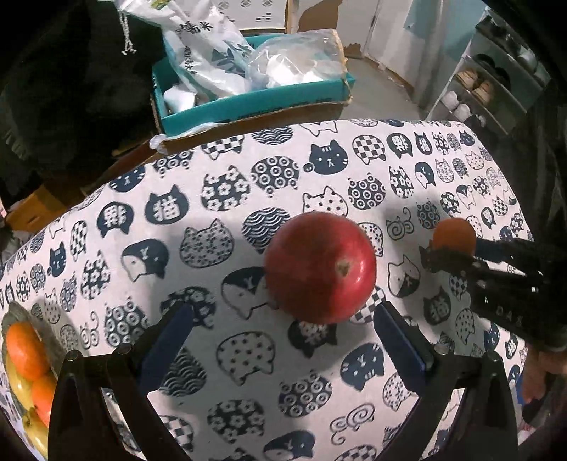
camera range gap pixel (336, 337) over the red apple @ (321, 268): 41 millimeters
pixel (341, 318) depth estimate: 115 millimeters
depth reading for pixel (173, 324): 86 millimeters
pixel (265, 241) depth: 166 millimeters
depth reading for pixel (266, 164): 176 millimeters
